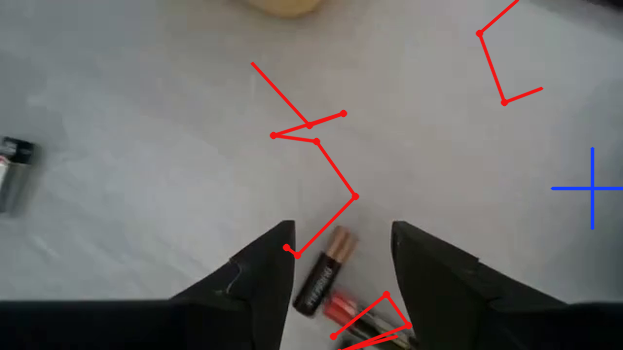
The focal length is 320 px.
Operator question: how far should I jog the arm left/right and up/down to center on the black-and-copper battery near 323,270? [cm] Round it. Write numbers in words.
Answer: one centimetre left; five centimetres down
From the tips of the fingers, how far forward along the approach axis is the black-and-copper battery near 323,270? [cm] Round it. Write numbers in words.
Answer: four centimetres
